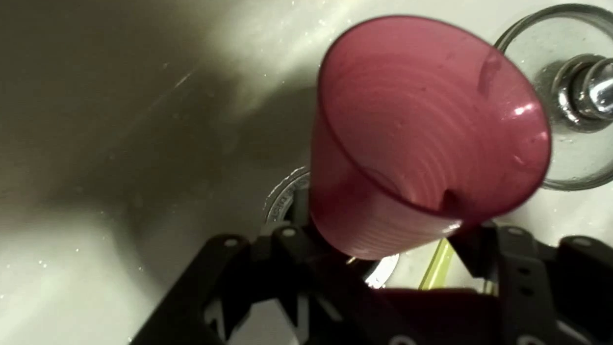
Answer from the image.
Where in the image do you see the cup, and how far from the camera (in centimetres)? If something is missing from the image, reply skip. (425, 108), 15 centimeters
